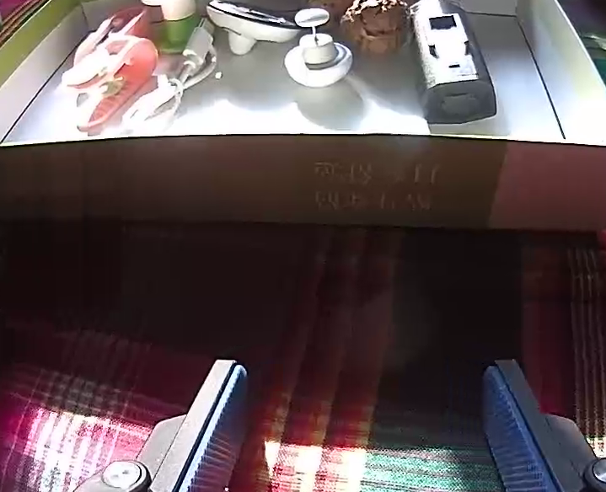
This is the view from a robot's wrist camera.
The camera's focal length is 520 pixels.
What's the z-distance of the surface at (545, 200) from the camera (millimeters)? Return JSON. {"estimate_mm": 135}
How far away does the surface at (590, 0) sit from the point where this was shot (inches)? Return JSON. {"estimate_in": 9.7}
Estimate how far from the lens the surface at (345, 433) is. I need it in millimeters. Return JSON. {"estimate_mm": 120}
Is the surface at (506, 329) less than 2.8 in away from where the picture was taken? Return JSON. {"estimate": false}
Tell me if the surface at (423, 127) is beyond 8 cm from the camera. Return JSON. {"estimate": true}
